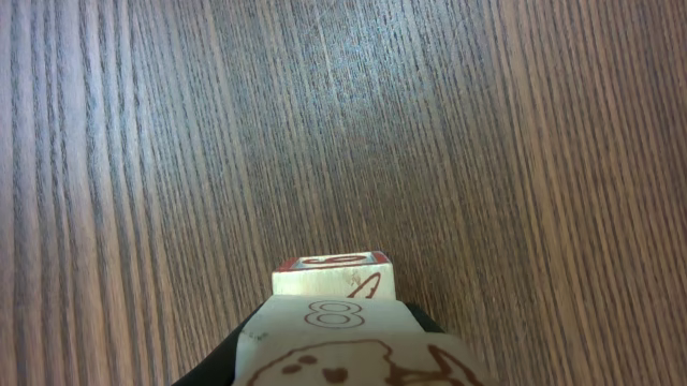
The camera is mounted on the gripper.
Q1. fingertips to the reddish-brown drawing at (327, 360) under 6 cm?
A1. yes

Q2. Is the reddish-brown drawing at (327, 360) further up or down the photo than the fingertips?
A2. down

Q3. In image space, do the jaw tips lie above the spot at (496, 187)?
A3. no

